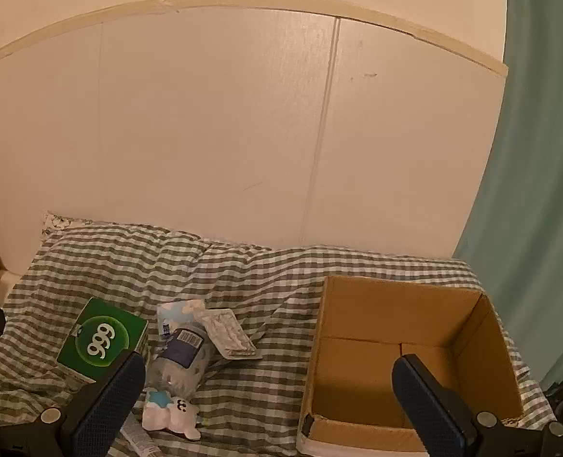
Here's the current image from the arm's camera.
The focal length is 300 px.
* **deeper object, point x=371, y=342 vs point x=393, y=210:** point x=393, y=210
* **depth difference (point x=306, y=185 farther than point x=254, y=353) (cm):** 14.4
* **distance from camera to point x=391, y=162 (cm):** 47.0
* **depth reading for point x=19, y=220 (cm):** 51.8
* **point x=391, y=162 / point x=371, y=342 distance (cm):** 28.9
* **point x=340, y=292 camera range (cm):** 33.7
